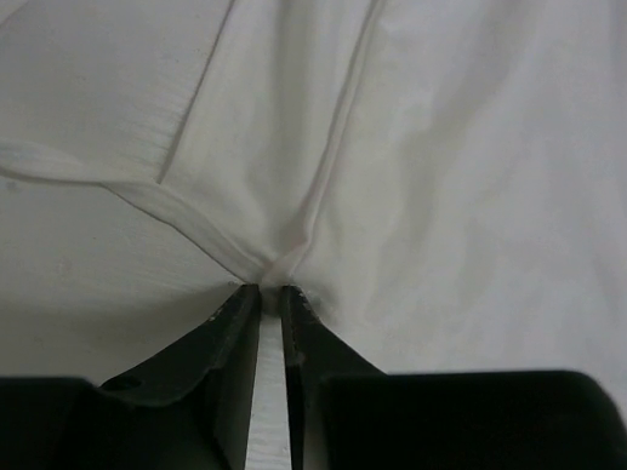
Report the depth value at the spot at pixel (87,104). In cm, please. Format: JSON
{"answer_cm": 12.7}
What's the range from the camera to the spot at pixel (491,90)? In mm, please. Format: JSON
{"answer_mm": 193}
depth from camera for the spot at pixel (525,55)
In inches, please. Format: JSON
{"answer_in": 7.9}
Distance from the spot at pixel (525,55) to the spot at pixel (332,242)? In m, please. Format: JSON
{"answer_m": 0.118}
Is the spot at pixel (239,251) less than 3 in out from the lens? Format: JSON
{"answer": false}
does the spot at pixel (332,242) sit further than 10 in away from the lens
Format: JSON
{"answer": false}
